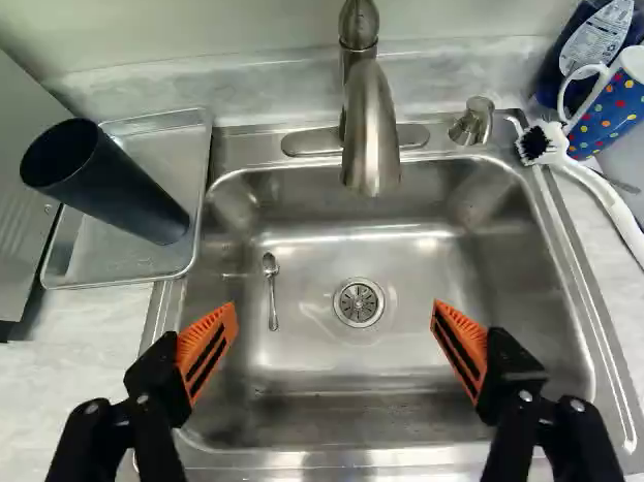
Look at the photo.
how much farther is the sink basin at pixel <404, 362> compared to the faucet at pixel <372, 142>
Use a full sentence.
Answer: With the faucet at pixel <372, 142> set to zero depth, the sink basin at pixel <404, 362> sits at 10.9 inches.
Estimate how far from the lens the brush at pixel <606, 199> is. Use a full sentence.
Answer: From where the picture was taken, the brush at pixel <606, 199> is about 14.2 inches away.
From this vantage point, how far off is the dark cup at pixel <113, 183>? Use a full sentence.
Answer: The distance from the camera to the dark cup at pixel <113, 183> is 10.6 inches.
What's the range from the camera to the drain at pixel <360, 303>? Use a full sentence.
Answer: From where the picture was taken, the drain at pixel <360, 303> is about 21.0 inches away.
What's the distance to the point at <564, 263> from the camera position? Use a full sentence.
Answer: From the lens, the point at <564, 263> is about 13.4 inches away.
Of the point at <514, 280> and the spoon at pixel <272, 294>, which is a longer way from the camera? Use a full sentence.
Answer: Depth comparison of the point at <514, 280> and the spoon at pixel <272, 294>: the farther is the spoon at pixel <272, 294>.
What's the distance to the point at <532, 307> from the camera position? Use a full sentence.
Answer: From the viewpoint of this photo, the point at <532, 307> is 14.4 inches away.
